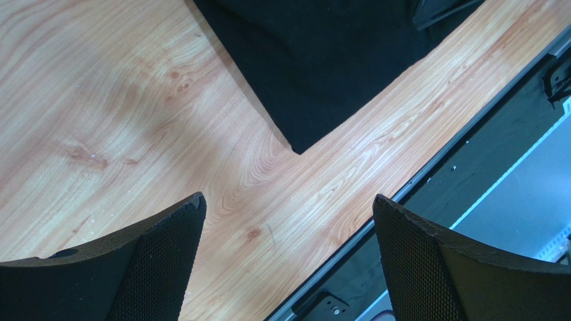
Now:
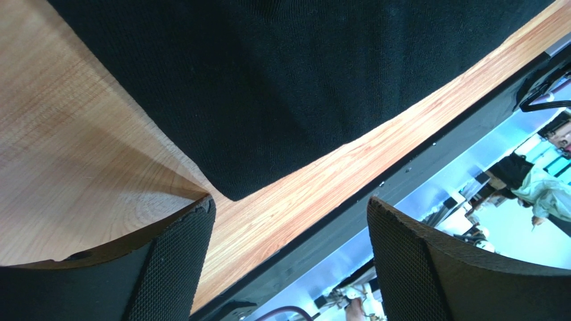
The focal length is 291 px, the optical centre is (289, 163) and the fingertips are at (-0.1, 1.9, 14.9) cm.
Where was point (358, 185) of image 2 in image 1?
[402, 176]
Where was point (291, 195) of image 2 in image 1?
[342, 173]
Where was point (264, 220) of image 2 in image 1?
[328, 192]
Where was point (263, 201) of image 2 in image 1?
[323, 173]
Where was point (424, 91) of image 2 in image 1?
[383, 81]
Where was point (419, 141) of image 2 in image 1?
[445, 138]
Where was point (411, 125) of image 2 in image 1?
[423, 122]
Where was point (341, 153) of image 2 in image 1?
[367, 140]
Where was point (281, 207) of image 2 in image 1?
[338, 183]
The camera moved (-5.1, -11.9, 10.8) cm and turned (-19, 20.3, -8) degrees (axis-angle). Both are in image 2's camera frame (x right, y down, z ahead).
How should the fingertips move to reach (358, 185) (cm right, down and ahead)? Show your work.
In image 1: (402, 176)
Lens distortion: small
Corrected for the turn = (402, 176) rotated by (19, -20.3, 8) degrees = (299, 87)
Disparity in y = 87 - 185 = -98 px
Pixels from centre = 87 - 163 = -76 px
Depth = (focal length × move down - pixels from centre × move ahead) / disparity = (291 × (-11.9) - (-76) × 10.8) / (-98) = (-3462.9 - (-820.8)) / (-98) = -2642.1 / (-98) = 27.0 cm
Right of the camera = (x - centre x) × depth / focal length = (358 - 289) × 27.0 / 291 = 6.4 cm
Down from the camera = (y - centre y) × depth / focal length = (185 - 163) × 27.0 / 291 = 2.0 cm
From the fingertips = (right, down, depth) - fingertips = (6.4, 2.0, 27.0) - (-0.1, 1.9, 14.9) = (6.5, 0.1, 12.1) cm
Between the fingers? no
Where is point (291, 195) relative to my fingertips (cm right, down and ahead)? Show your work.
In image 1: (342, 173)
Lens distortion: small
Corrected for the turn = (342, 173) rotated by (19, -20.3, 8) degrees = (242, 73)
Disparity in y = 73 - 195 = -122 px
Pixels from centre = 73 - 163 = -90 px
Depth = (focal length × move down - pixels from centre × move ahead) / disparity = (291 × (-11.9) - (-90) × 10.8) / (-122) = (-3462.9 - (-972)) / (-122) = -2490.9 / (-122) = 20.4 cm
Right of the camera = (x - centre x) × depth / focal length = (291 - 289) × 20.4 / 291 = 0.1 cm
Down from the camera = (y - centre y) × depth / focal length = (195 - 163) × 20.4 / 291 = 2.2 cm
From the fingertips = (right, down, depth) - fingertips = (0.1, 2.2, 20.4) - (-0.1, 1.9, 14.9) = (0.2, 0.3, 5.5) cm
Between the fingers? no
